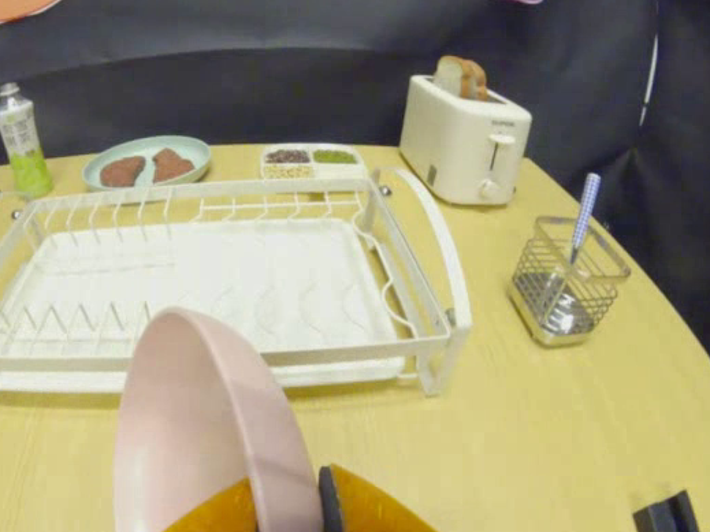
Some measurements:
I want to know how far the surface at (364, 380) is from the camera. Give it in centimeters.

31.9 centimeters.

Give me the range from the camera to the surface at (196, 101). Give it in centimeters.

72.0 centimeters.

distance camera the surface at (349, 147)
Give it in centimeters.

74.2 centimeters.

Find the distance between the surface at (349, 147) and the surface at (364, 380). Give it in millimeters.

539 millimeters.

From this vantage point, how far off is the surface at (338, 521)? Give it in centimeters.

9.9 centimeters.

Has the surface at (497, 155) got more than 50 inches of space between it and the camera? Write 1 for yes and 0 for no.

0

